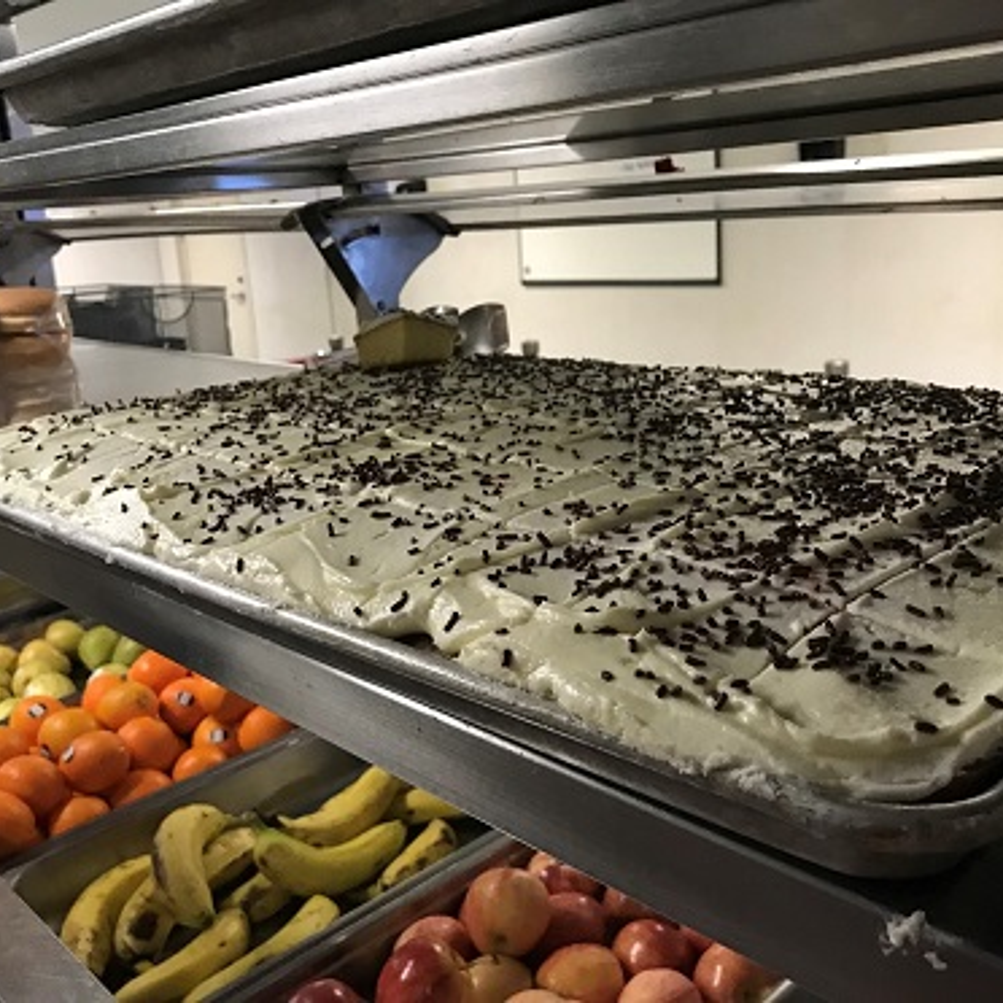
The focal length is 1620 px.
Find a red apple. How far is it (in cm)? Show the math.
Location: (505, 912)
Endpoints: (486, 953), (527, 872)
Size in the image = √((527 - 486)² + (953 - 872)²) = 91 px
Real size ≈ 7.4 cm
Depth = focal length · real size / size in the image = 1620 · 7.4 / 91 = 131.7 cm
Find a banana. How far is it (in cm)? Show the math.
Location: (327, 861)
Endpoints: (257, 866), (403, 847)
Size in the image = √((403 - 257)² + (866 - 847)²) = 147 px
Real size ≈ 13.0 cm
Depth = focal length · real size / size in the image = 1620 · 13.0 / 147 = 143.3 cm
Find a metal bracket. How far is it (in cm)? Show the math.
Location: (370, 249)
Endpoints: (284, 227), (421, 262)
Size in the image = √((421 - 284)² + (262 - 227)²) = 141 px
Real size ≈ 18.0 cm
Depth = focal length · real size / size in the image = 1620 · 18.0 / 141 = 206.8 cm
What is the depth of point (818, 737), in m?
0.883
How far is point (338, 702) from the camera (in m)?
1.022
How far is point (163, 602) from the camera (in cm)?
114.8
